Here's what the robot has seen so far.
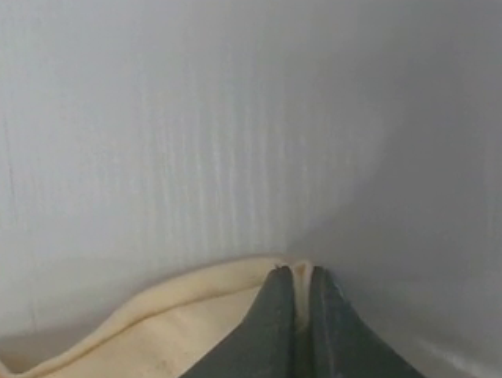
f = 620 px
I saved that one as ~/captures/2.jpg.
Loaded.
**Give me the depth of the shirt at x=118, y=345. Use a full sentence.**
The distance from the camera to the shirt at x=118, y=345 is 6.9 inches.

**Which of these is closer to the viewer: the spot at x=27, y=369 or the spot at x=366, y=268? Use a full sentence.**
Between the spot at x=27, y=369 and the spot at x=366, y=268, the one that comes first in depth is the spot at x=366, y=268.

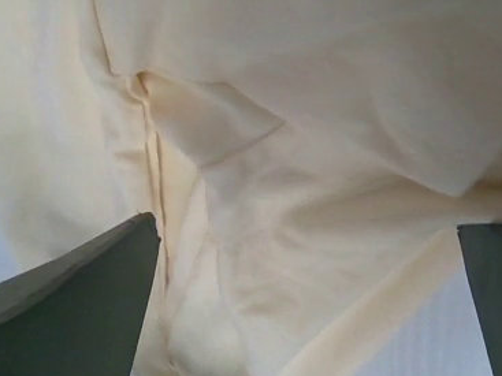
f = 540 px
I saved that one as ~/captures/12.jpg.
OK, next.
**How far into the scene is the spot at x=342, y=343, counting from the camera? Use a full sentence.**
Seen from the camera, the spot at x=342, y=343 lies at a depth of 7.8 inches.

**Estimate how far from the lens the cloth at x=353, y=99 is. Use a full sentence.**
The distance between the lens and the cloth at x=353, y=99 is 5.3 inches.

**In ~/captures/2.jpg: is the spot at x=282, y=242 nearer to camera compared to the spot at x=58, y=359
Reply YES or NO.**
YES.

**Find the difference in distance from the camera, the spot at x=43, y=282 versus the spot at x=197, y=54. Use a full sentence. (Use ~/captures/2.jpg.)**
The additional distance from the camera to the spot at x=43, y=282, beyond the spot at x=197, y=54, is 1.5 inches.

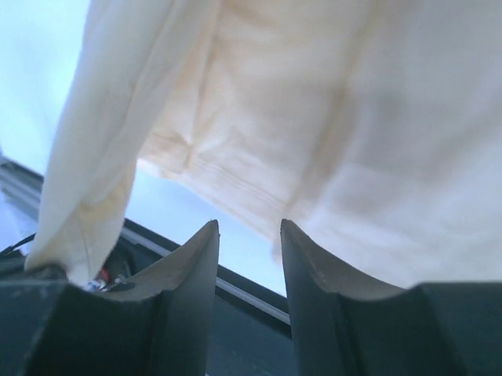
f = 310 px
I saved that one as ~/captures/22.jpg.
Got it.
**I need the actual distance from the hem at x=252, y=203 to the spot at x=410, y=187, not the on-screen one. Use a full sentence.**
The vector from the hem at x=252, y=203 to the spot at x=410, y=187 has a length of 3.9 inches.

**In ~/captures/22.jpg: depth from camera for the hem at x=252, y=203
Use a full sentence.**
The distance between the lens and the hem at x=252, y=203 is 8.1 inches.

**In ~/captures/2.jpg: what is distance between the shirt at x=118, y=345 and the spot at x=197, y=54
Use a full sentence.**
The 3D distance between the shirt at x=118, y=345 and the spot at x=197, y=54 comes to 3.3 inches.

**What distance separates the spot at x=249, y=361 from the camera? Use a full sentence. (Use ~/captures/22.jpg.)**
Seen from the camera, the spot at x=249, y=361 lies at a depth of 10.9 inches.

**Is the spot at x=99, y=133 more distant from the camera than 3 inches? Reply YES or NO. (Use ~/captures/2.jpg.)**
YES.

